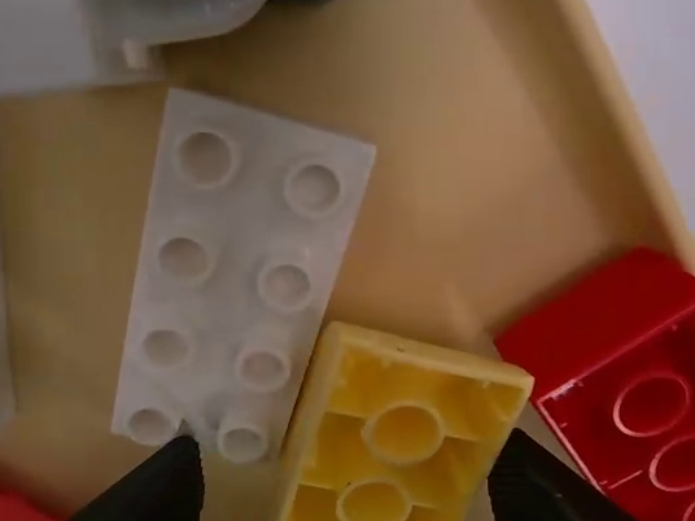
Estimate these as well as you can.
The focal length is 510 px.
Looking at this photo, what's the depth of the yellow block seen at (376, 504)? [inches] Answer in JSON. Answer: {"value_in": 3.3}
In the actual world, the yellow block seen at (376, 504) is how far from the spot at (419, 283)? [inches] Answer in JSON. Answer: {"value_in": 1.5}
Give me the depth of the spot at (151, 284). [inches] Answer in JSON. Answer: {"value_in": 3.2}
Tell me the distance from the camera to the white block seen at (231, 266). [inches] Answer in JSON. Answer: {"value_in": 3.2}
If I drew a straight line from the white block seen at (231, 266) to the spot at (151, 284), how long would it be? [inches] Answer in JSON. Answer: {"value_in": 0.6}
